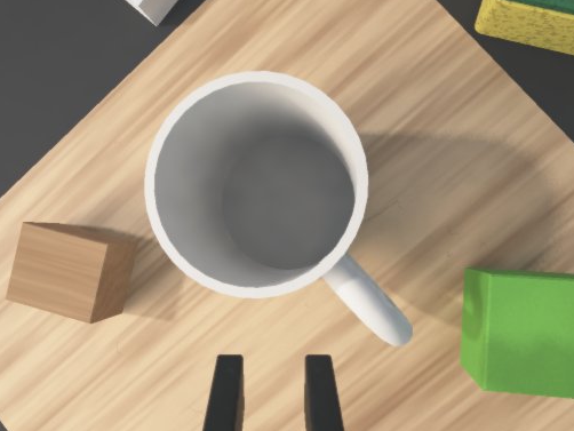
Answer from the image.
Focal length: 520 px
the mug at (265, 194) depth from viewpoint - 0.233 m.
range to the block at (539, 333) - 0.181 m.
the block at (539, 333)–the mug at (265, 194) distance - 0.120 m.
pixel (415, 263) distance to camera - 0.228 m.
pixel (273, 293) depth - 0.148 m.
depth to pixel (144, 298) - 0.242 m.
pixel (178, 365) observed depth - 0.239 m.
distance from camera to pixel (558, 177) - 0.222 m.
